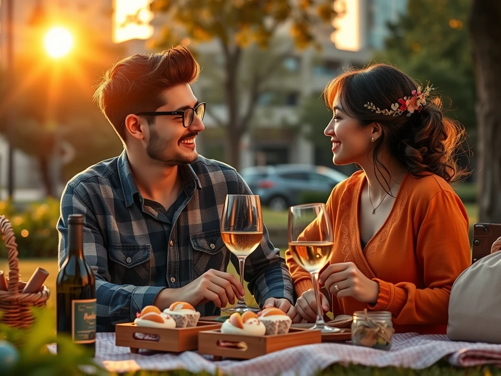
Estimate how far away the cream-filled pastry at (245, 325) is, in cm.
228.9
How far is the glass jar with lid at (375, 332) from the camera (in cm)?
240.2
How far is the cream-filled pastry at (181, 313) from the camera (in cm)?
244.5
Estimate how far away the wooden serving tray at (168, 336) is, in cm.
241.2
